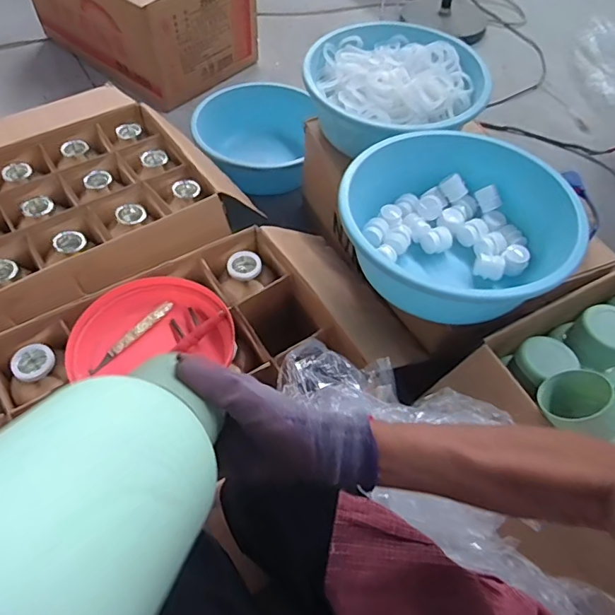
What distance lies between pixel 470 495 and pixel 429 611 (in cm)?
11.3

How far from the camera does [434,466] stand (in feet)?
1.21

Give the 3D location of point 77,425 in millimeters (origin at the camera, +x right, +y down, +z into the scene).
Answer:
(-111, 57, 238)

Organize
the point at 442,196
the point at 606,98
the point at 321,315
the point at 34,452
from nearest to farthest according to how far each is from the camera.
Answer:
the point at 34,452 < the point at 321,315 < the point at 442,196 < the point at 606,98

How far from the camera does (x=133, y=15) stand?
127.5 centimetres

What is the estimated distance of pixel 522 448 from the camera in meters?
0.36

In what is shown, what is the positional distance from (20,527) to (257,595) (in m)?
0.34

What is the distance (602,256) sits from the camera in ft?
2.87

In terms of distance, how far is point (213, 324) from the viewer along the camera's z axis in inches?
29.00

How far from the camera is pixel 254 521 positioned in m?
0.43

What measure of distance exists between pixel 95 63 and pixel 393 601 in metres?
1.67

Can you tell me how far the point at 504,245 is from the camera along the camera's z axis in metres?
0.83

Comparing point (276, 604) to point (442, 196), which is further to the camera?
point (442, 196)

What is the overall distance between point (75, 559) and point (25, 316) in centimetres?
73.1

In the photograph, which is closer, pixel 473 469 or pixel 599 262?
pixel 473 469

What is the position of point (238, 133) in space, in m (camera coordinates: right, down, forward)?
(-0.190, -0.479, 1.354)

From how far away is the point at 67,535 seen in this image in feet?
0.67

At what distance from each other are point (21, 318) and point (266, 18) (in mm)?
1588

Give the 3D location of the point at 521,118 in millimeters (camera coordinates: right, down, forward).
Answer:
(691, -611, 1590)

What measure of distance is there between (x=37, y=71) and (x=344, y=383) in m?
1.62

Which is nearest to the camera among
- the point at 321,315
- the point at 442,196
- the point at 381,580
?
the point at 381,580

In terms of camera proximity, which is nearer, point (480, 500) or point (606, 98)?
point (480, 500)

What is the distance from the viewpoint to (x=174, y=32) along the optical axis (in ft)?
4.35
